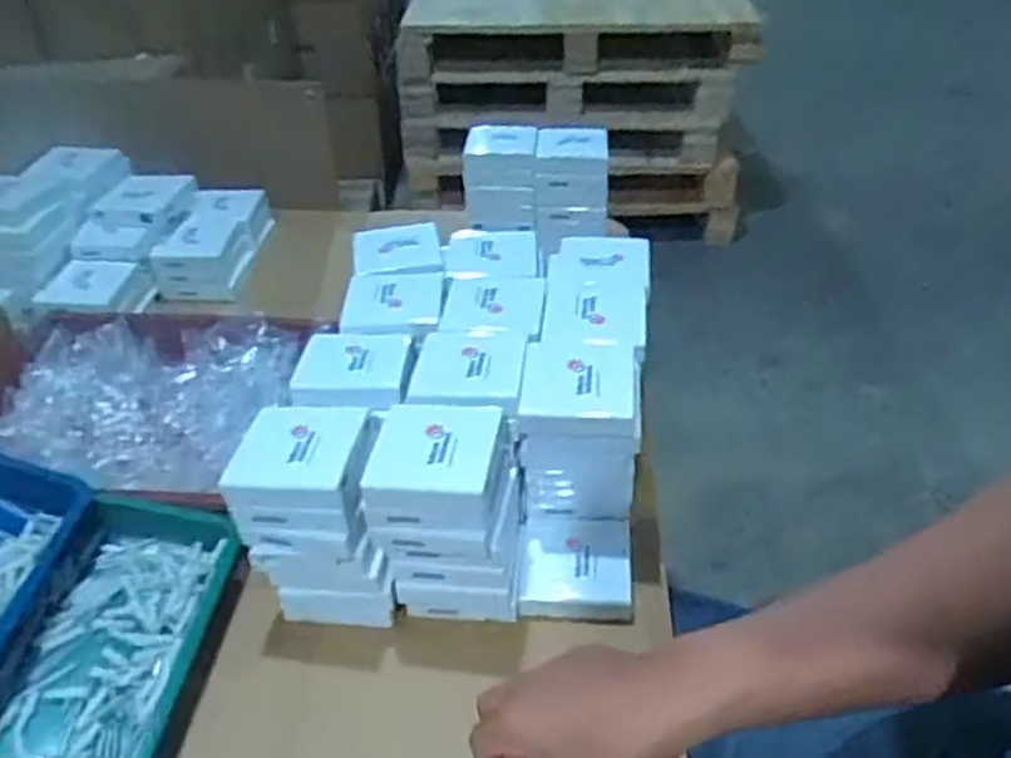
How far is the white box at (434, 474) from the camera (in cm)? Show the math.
Opposite edges: (365, 467), (500, 467)
Real size ~ 9.5 cm
Size in pixels = 500 - 365 = 135 px
Focal length ~ 820 px
Depth = focal length * real size / size in pixels = 820 * 9.5 / 135 = 57.7 cm
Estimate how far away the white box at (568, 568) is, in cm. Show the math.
Opposite edges: (520, 570), (632, 570)
Real size ~ 9.0 cm
Size in pixels = 632 - 520 = 112 px
Depth = focal length * real size / size in pixels = 820 * 9.0 / 112 = 65.9 cm
